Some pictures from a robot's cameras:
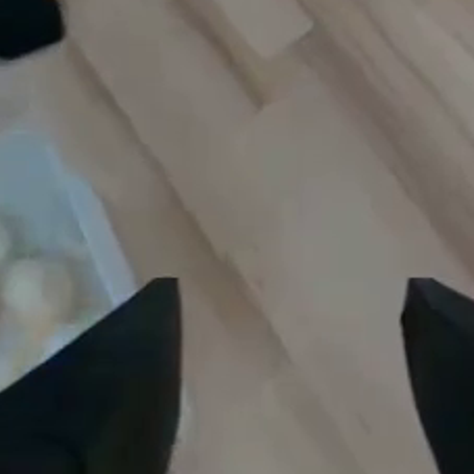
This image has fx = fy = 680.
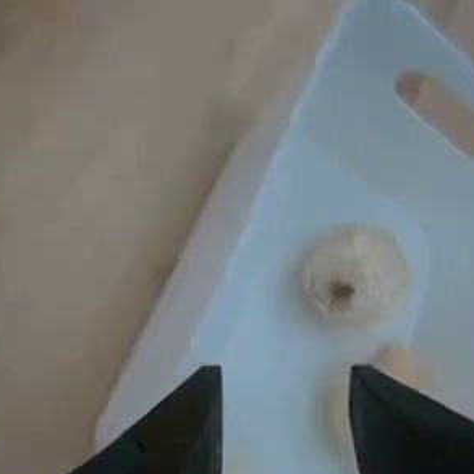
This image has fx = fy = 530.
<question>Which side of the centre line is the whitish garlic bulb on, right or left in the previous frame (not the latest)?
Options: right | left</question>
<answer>left</answer>
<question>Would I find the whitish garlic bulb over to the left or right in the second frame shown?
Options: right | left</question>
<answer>right</answer>
